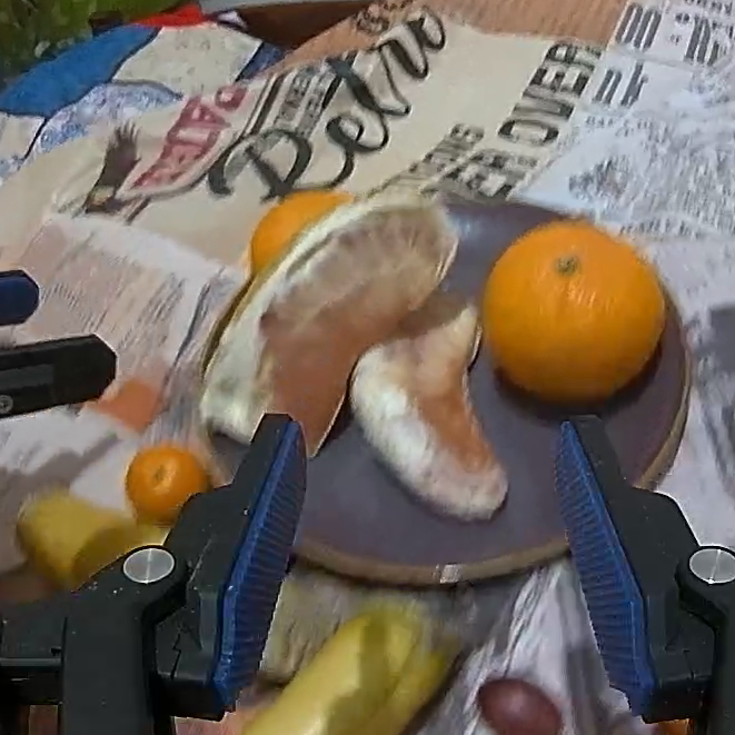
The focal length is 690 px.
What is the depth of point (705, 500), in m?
0.215
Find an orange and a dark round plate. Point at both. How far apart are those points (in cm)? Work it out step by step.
Orange: pixel (570, 301), depth ~ 23.1 cm
Dark round plate: pixel (361, 528), depth ~ 21.9 cm
Gap across the image ~ 10.4 cm
Depth gap = 23.1 - 21.9 = 1.2 cm
Distance = sqrt(gap across the image**2 + depth gap**2) = sqrt(10.4**2 + 1.2**2) = 10.5 cm
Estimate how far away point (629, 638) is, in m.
0.069
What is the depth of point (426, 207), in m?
0.260
